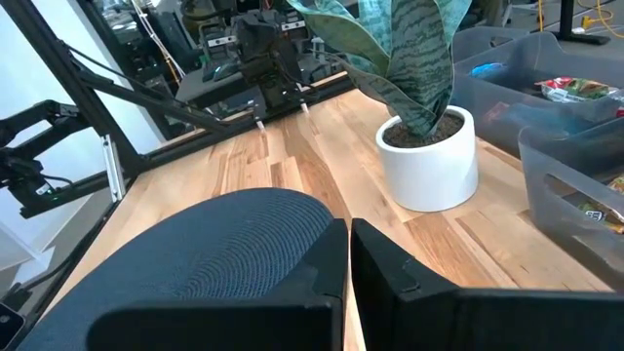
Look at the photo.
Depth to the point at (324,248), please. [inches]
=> 3.2 inches from the camera.
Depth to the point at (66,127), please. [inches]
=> 32.8 inches from the camera.
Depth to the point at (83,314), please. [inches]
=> 13.9 inches from the camera.
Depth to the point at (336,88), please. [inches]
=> 28.2 inches from the camera.
